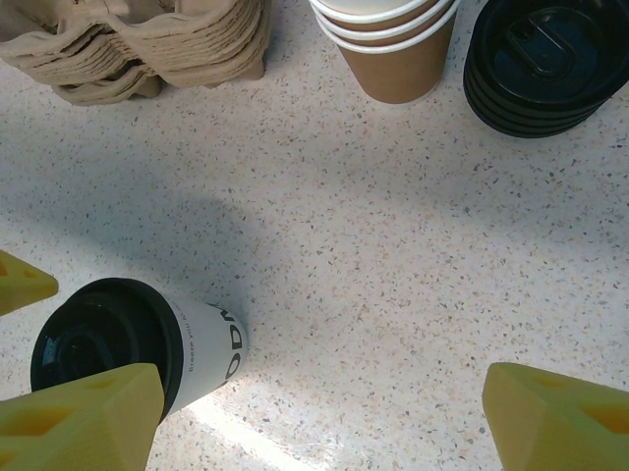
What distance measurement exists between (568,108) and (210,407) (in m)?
0.315

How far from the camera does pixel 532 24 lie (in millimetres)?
235

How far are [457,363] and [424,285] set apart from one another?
5.6 centimetres

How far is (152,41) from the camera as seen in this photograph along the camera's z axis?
26.0 centimetres

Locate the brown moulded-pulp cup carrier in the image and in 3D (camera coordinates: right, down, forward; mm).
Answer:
(138, 44), at (-124, -136, 265)

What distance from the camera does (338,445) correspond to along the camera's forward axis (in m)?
0.265

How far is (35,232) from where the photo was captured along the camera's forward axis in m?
0.387

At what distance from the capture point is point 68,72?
0.967ft

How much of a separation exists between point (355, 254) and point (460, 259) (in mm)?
74

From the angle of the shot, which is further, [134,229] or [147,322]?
[134,229]

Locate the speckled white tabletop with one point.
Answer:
[393,245]

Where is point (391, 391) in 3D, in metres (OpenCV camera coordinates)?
(0.052, 0.104, 0.262)

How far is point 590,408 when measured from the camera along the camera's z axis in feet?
0.224

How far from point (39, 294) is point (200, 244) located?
13.5 centimetres

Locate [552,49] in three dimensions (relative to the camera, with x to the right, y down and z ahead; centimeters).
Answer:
(14.3, -11.5, 23.0)

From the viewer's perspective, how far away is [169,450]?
0.988 feet

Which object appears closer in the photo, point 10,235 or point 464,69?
point 464,69

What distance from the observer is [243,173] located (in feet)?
1.075

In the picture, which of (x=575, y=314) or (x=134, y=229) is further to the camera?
(x=134, y=229)
